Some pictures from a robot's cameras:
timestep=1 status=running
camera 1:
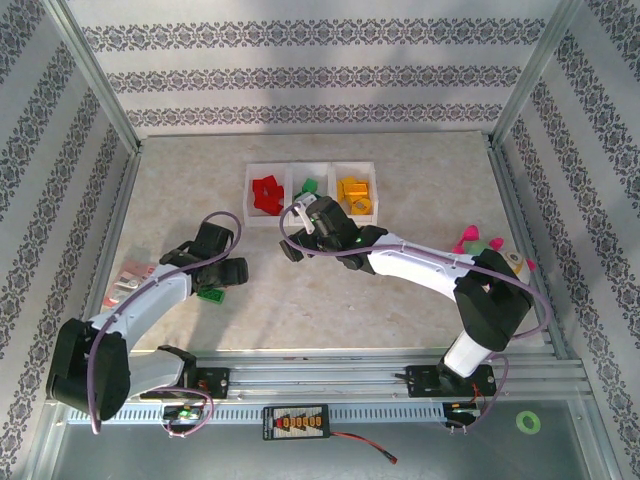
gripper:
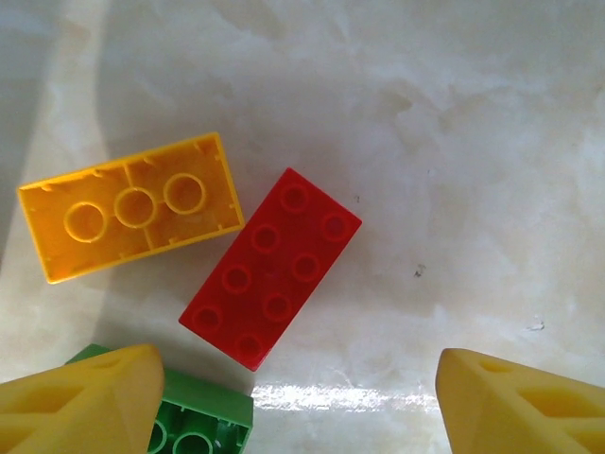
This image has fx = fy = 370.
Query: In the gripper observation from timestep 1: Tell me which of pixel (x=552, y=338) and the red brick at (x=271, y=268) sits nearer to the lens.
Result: The red brick at (x=271, y=268)
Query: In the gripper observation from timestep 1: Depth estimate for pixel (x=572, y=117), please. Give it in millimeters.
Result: Roughly 151 millimetres
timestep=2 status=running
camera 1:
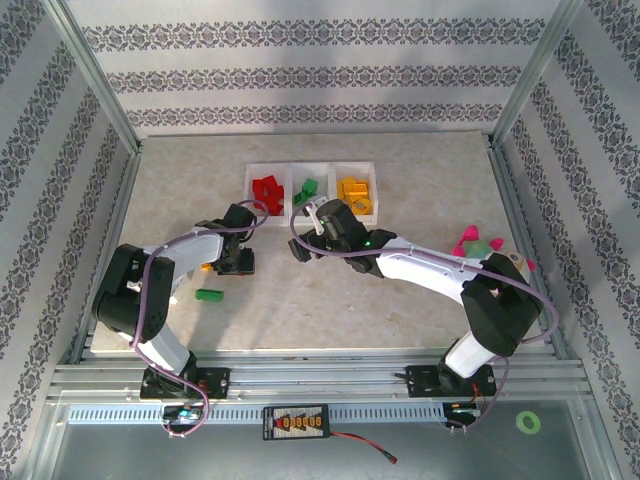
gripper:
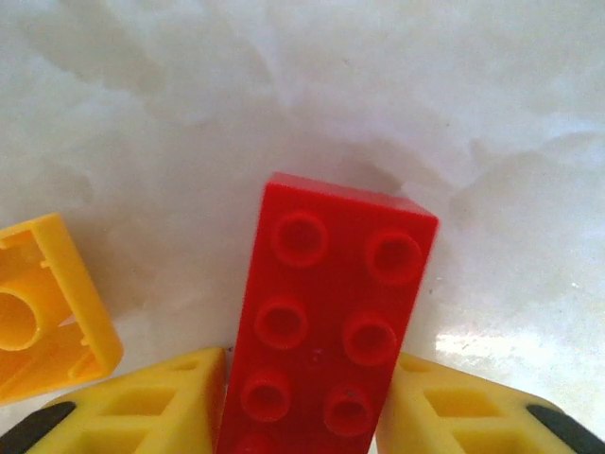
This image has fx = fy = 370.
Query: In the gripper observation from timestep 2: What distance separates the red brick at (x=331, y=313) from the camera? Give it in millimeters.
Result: Roughly 69 millimetres
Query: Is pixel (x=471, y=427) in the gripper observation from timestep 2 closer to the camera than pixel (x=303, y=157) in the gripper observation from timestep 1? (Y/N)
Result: Y
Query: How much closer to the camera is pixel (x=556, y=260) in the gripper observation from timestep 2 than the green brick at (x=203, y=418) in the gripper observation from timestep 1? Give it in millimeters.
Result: 41 millimetres
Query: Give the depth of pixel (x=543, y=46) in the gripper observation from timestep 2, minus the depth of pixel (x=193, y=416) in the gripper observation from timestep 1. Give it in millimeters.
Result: -53 millimetres
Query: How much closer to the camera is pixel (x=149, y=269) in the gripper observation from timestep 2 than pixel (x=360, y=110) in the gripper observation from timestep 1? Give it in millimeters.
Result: 55 millimetres
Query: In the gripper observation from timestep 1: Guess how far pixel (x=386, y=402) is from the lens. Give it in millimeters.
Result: Roughly 150 millimetres
